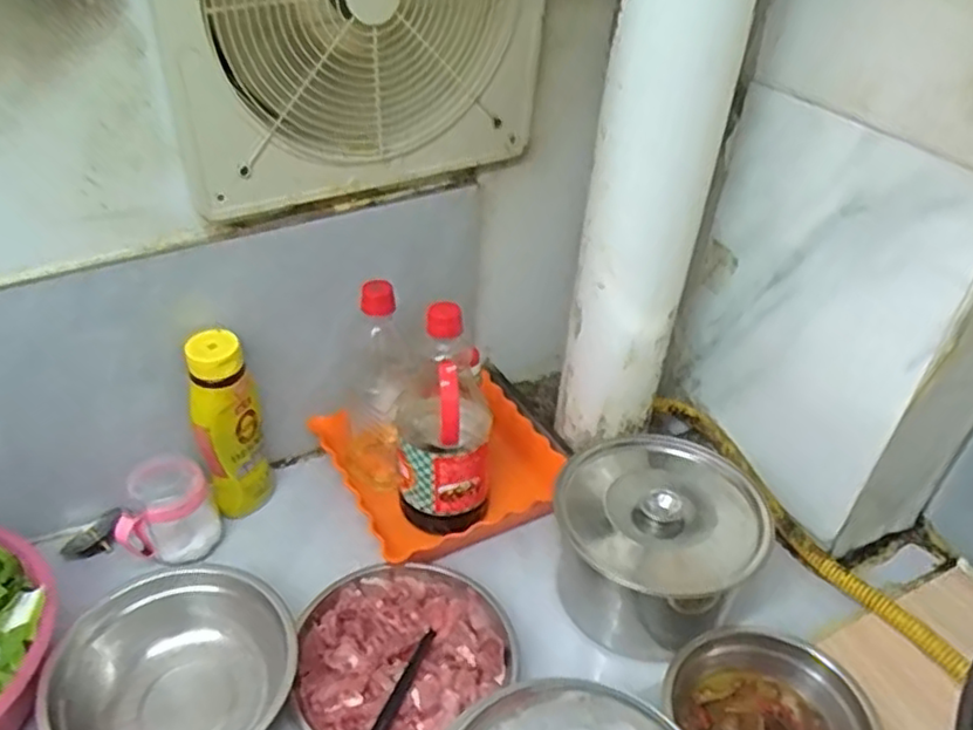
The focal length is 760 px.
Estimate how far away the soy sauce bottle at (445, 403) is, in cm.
78.8
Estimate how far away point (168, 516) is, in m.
0.77
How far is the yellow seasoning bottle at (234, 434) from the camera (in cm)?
82.5
